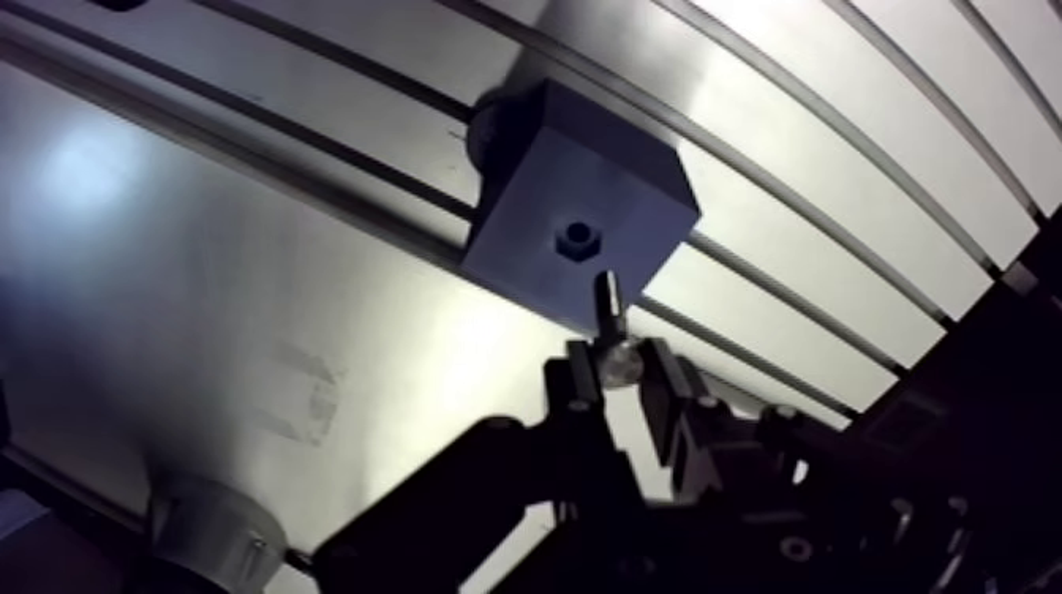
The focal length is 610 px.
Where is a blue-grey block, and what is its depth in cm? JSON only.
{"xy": [588, 204], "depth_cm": 23.6}
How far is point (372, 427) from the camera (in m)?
0.419
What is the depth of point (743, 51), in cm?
26.2
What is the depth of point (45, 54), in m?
0.274
